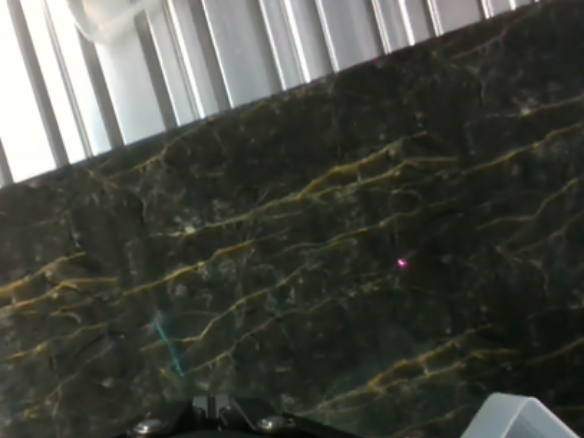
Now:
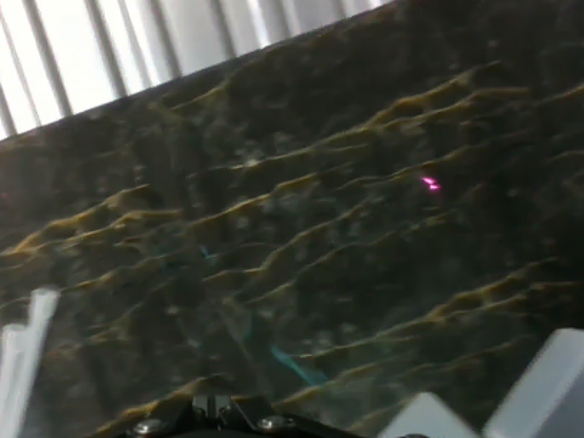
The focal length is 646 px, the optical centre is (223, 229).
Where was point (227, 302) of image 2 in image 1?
[163, 373]
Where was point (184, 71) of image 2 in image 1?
[125, 143]
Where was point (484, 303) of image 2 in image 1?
[424, 372]
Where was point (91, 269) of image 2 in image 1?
[23, 340]
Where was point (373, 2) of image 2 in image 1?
[306, 78]
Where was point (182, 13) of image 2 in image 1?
[120, 88]
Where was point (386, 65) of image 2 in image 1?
[318, 136]
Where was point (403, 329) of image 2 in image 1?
[346, 398]
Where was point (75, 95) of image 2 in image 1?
[13, 165]
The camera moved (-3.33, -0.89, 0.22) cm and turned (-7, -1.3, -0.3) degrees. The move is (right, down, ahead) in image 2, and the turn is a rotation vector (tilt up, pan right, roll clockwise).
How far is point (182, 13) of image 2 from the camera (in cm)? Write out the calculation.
In image 1: (120, 88)
Lens distortion: small
Corrected for the turn = (120, 88) rotated by (7, 1.3, 0.3) degrees = (133, 3)
Disparity in x = 133 - 182 = -49 px
Pixels from centre = 133 - 223 = -90 px
Depth = (focal length × move right - pixels from centre × move ahead) / disparity = (646 × (-3.33) - (-90) × 0.22) / (-49) = (-2151.18 - (-19.8)) / (-49) = -2131.38 / (-49) = 43.5 cm
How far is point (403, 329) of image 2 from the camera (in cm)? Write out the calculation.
In image 1: (346, 398)
Lens distortion: small
Corrected for the turn = (346, 398) rotated by (7, 1.3, 0.3) degrees = (357, 317)
Disparity in x = 357 - 403 = -46 px
Pixels from centre = 357 - 223 = 134 px
Depth = (focal length × move right - pixels from centre × move ahead) / disparity = (646 × (-3.33) - 134 × 0.22) / (-46) = (-2151.18 - 29.48) / (-46) = -2180.66 / (-46) = 47.4 cm
